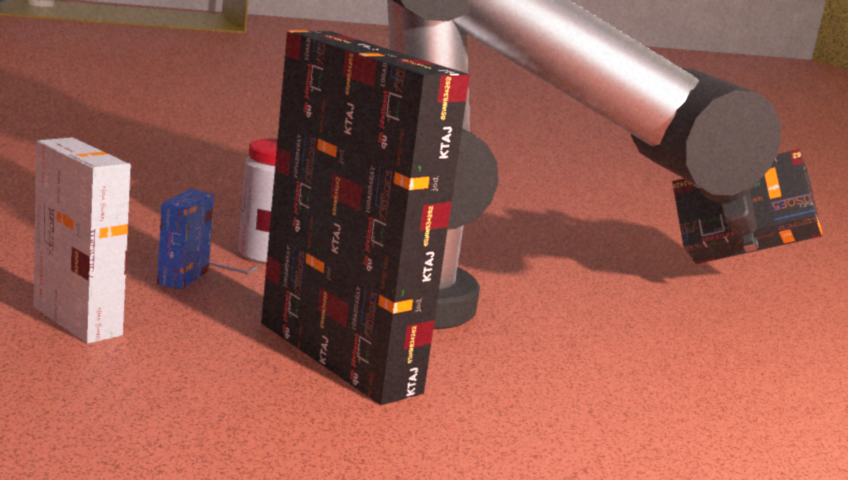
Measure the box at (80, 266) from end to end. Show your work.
Actual size ≈ 17.8 cm
Edge pixels: (79, 337), (83, 143)
Size in pixels = √((83 - 79)² + (337 - 143)²) = 194 px
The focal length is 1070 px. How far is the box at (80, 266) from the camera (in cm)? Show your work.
Depth = focal length × actual size / size in pixels = 1070 × 17.8 / 194 = 98.2 cm
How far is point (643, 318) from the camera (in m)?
1.23
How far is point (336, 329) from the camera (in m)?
0.98
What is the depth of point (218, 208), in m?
1.41
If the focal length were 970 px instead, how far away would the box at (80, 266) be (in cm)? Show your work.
Depth = focal length × actual size / size in pixels = 970 × 17.8 / 194 = 89.0 cm
